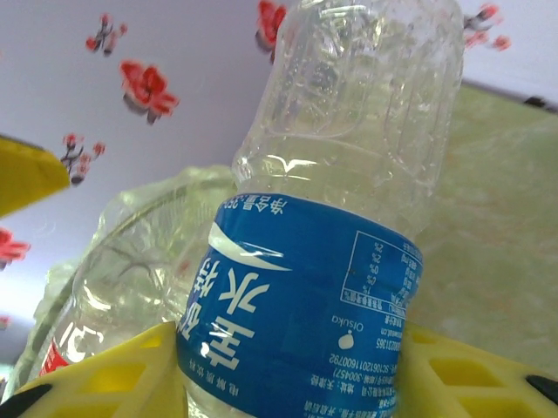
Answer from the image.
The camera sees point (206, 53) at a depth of 0.625 metres.
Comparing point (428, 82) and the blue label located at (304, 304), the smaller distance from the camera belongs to the blue label located at (304, 304).
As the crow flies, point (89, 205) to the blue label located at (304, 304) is 0.702 metres.
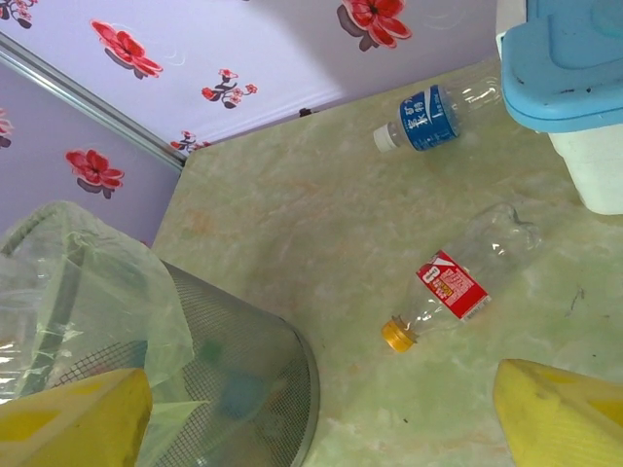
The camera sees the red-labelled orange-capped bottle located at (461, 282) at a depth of 0.312 metres.
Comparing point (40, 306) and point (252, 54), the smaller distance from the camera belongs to point (40, 306).
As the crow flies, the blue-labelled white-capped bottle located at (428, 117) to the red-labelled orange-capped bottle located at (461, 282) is 0.193 metres.
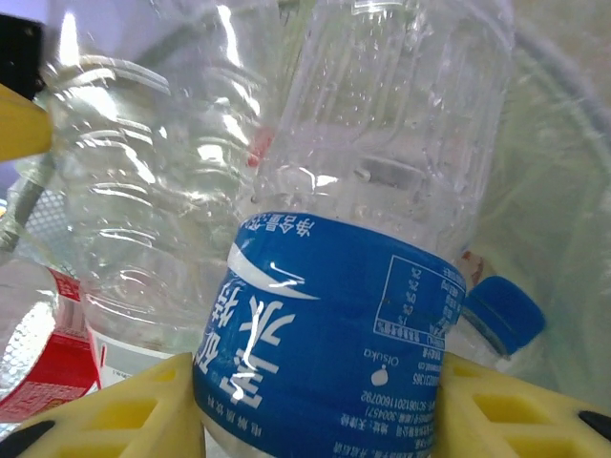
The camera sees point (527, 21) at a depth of 0.411 metres.
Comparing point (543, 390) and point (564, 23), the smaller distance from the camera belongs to point (543, 390).
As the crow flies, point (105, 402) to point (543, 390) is 0.084 metres.
